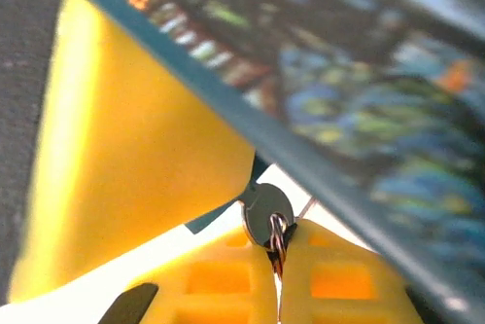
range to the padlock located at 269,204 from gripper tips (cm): 1.3
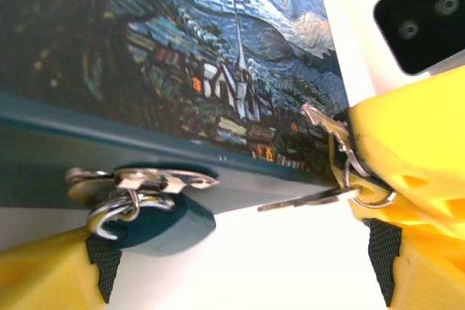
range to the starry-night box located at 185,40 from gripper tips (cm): 6.3
